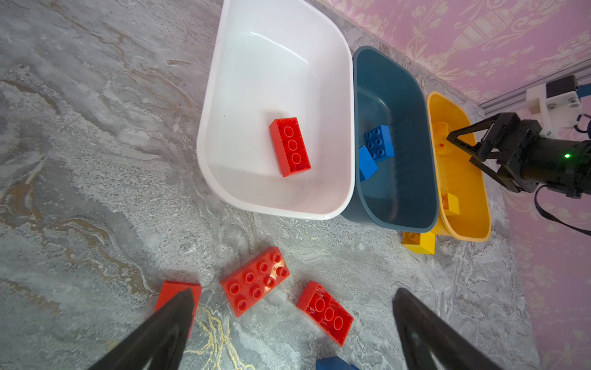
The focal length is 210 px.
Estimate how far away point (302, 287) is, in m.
0.248
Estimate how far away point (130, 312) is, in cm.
17.1
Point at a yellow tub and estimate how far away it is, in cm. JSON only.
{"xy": [464, 212], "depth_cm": 40.7}
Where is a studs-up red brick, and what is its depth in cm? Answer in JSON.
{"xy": [255, 279], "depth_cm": 20.6}
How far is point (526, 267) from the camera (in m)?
0.568
